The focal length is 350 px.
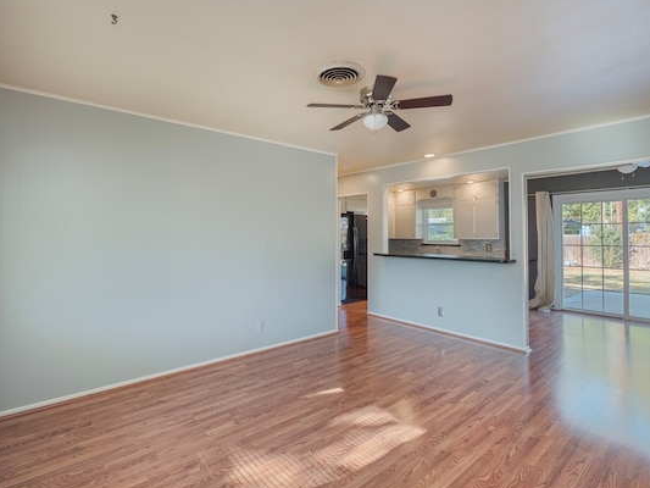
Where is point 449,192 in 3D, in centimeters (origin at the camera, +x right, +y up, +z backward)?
(220, 94, -642)

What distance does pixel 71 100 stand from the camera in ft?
9.05

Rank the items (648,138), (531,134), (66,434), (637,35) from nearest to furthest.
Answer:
(637,35) → (66,434) → (648,138) → (531,134)

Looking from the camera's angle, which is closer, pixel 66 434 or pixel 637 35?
pixel 637 35

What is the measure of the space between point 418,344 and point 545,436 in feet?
6.57

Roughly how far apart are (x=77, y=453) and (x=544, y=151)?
195 inches

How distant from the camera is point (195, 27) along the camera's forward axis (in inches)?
71.5

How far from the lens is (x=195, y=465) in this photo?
2.13m

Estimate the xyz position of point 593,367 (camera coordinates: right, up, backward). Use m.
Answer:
(2.72, -1.25, -3.81)

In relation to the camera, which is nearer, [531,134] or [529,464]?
[529,464]

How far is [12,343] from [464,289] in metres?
4.76

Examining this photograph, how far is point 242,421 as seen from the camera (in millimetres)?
2637

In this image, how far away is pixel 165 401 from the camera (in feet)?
9.49

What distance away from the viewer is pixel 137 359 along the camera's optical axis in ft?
10.5

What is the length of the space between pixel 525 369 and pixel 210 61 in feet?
13.1

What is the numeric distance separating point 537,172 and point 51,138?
15.7 feet

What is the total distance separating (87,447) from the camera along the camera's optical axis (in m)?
2.26

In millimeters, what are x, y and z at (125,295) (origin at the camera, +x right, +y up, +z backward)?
(-1793, -458, -3099)

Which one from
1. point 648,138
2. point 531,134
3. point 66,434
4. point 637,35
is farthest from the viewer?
point 531,134

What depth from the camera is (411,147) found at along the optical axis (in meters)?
4.40

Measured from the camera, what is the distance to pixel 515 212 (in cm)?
430

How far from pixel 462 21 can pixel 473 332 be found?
3902 millimetres

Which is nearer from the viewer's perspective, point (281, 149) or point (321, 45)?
point (321, 45)
